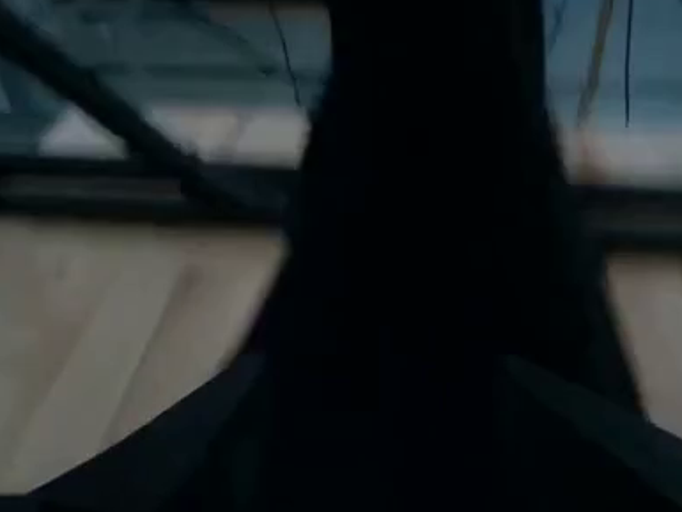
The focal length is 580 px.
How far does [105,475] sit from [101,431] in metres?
0.284

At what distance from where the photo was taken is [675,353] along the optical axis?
0.347 metres

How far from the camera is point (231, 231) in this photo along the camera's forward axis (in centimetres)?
44.0

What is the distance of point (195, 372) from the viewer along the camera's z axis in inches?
13.44

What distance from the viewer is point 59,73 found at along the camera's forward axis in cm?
37.0

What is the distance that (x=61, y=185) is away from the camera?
46.5 centimetres

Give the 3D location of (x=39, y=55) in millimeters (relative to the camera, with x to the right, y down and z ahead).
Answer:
(-193, -128, 365)

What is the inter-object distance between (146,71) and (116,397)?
229.7cm

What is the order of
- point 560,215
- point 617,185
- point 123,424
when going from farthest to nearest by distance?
point 617,185 > point 123,424 > point 560,215

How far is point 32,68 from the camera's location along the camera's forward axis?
36.6cm

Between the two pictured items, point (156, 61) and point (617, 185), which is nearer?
point (617, 185)

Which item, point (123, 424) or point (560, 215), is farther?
point (123, 424)

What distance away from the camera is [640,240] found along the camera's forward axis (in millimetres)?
406

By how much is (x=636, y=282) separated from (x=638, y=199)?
0.271ft

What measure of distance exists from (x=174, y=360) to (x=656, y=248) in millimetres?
336

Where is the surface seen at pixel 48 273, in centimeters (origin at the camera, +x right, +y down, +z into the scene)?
(-21.2, 1.3, 40.8)

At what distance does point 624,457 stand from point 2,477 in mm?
323

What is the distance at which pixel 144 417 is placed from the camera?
318 millimetres

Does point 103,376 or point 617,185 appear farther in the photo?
point 617,185

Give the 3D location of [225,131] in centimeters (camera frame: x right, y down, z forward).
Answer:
(-11.2, -11.9, 55.8)

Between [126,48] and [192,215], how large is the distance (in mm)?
2429

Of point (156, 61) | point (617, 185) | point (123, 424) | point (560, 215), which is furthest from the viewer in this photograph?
point (156, 61)

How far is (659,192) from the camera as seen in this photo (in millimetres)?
453
